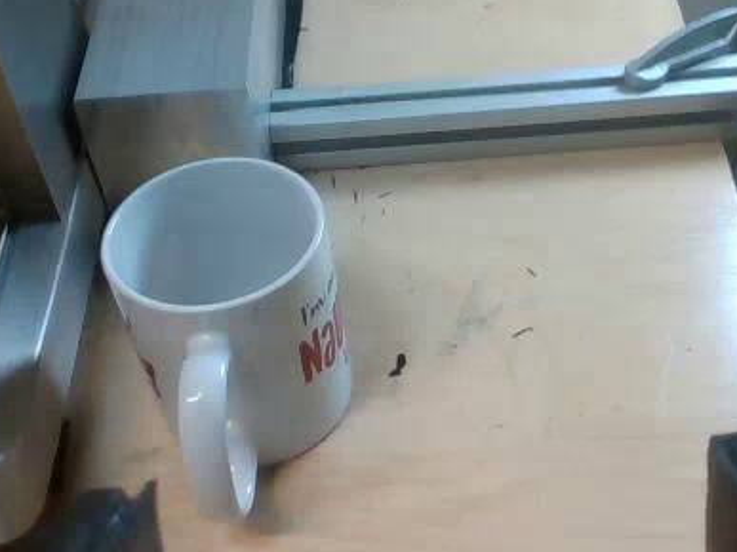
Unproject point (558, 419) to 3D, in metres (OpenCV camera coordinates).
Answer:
(0.077, 0.058, 0.466)

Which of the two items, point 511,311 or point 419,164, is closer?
point 511,311

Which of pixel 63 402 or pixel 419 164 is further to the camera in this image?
pixel 419 164

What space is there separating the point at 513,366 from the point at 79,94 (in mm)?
223

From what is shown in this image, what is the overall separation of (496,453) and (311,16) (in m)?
0.330

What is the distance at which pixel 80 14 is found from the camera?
0.566 m

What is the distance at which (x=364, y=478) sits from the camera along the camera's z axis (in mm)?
455

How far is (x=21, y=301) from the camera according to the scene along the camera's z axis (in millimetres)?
467

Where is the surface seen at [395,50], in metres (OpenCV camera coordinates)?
(0.015, -0.127, 0.654)

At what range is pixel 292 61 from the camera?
0.654m

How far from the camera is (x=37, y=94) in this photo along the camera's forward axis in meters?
0.489

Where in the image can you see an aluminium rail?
(515, 105)

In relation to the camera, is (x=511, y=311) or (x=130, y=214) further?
(x=511, y=311)

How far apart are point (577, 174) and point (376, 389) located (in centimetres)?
16.1

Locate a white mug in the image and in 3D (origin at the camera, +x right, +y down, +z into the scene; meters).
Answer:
(237, 322), at (-0.045, 0.016, 0.402)

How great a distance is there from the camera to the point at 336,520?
0.443m

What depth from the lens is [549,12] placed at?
665 millimetres

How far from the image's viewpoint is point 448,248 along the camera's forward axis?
539 millimetres

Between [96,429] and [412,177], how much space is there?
0.197 metres
